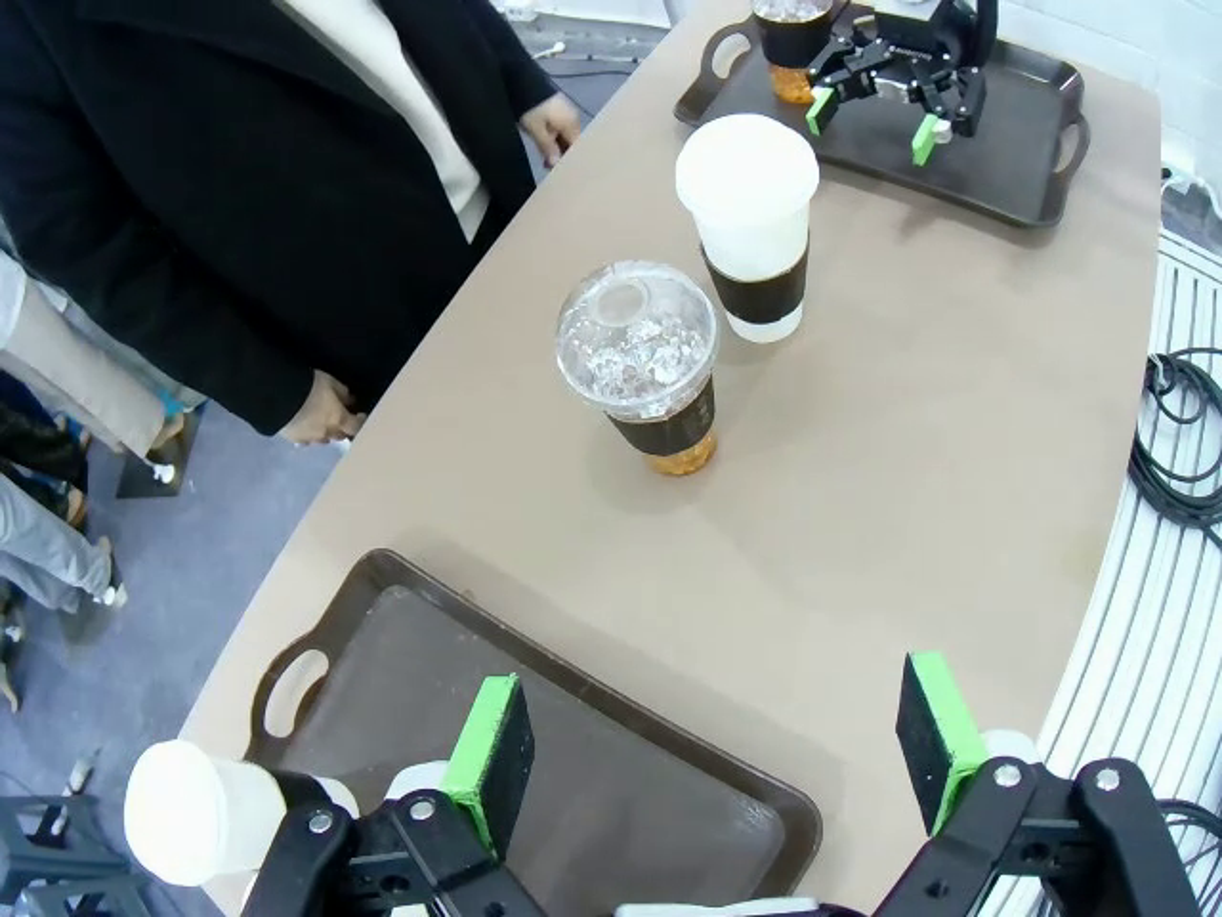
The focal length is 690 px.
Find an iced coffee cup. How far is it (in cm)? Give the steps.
Position in the image: (638, 325)
Edge pixels: (560, 368), (711, 368)
Size in the image = 711 - 560 = 151 px
True size ≈ 8.2 cm
Depth = focal length × true size / size in the image = 690 × 8.2 / 151 = 37.5 cm
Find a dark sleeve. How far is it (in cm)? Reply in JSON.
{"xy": [86, 237], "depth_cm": 41.6}
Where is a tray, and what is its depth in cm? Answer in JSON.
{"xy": [638, 812], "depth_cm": 41.4}
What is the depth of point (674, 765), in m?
0.42
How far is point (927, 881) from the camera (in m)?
0.07
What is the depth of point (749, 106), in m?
0.64
